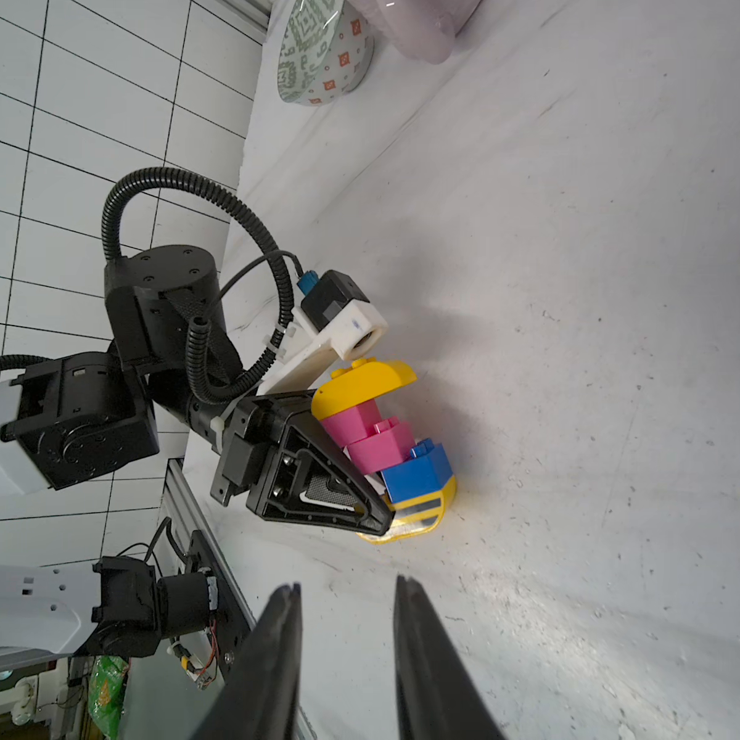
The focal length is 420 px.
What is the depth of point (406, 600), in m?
0.087
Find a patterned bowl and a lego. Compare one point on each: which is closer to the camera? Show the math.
Patterned bowl: at (326, 50), depth ≈ 34.7 cm
Lego: at (363, 381), depth ≈ 24.3 cm
Compare the depths: 24.3 < 34.7
Closer: lego
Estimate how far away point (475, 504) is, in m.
0.242
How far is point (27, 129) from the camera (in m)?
0.562
